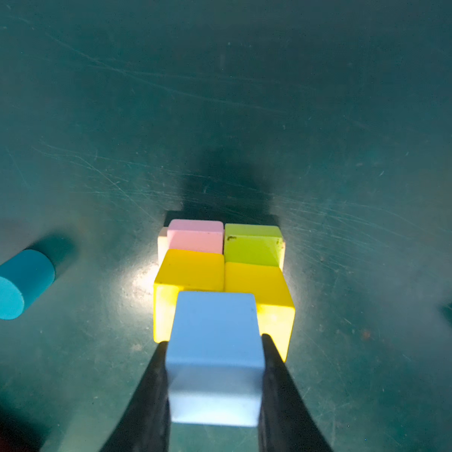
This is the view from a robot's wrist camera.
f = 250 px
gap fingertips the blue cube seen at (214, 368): 0.9 inches
